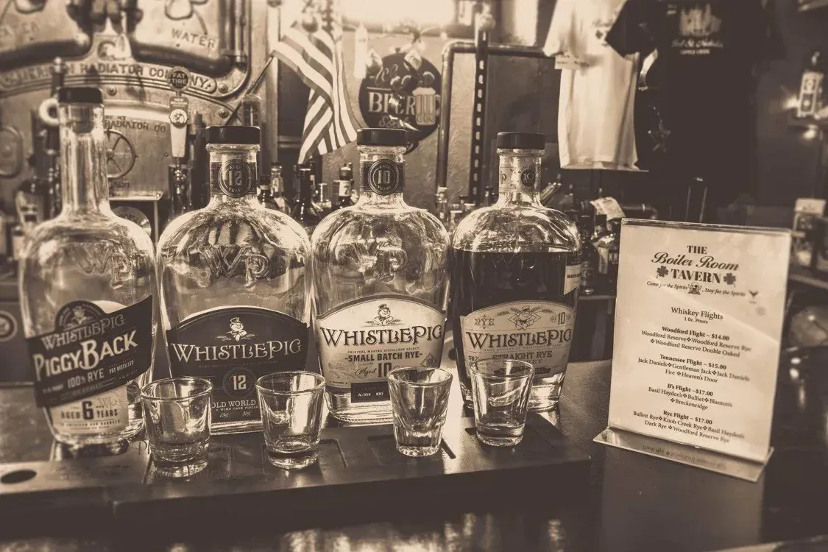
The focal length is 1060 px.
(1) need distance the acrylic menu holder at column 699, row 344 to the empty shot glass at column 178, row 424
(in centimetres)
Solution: 40.1 cm.
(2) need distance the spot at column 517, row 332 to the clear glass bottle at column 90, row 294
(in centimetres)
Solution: 35.9 cm.
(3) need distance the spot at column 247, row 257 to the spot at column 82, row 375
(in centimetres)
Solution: 16.2 cm.
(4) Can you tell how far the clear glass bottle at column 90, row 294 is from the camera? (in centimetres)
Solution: 80.1 cm.
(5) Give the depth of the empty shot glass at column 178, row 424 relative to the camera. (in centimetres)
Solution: 76.0 cm.
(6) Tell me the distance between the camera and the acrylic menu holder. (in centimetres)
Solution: 82.6 cm.
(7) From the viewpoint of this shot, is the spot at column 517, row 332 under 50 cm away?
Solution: No.
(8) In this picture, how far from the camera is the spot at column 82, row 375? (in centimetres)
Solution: 79.0 cm.
